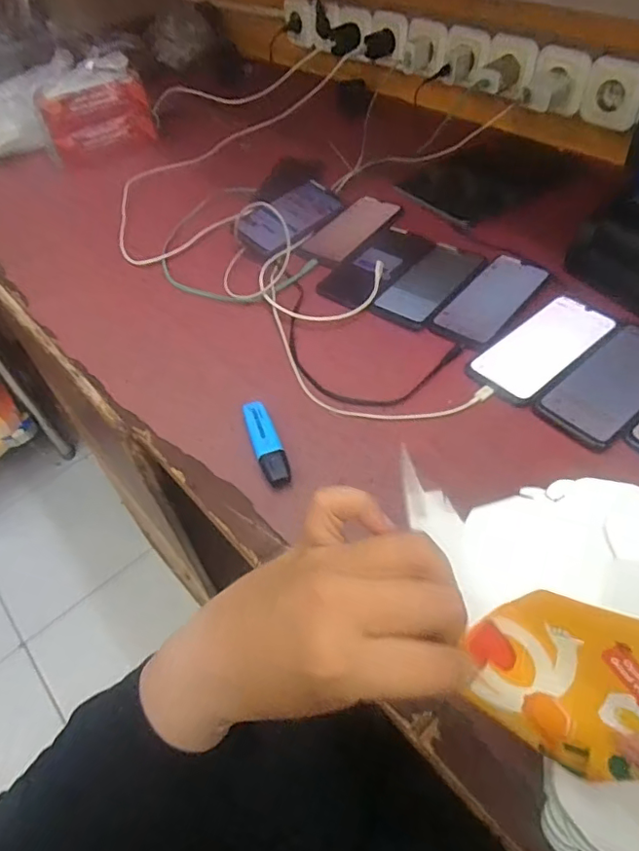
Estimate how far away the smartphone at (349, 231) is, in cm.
76.5
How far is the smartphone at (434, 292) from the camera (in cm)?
67.8
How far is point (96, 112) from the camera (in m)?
0.920
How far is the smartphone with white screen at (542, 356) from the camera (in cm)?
58.7
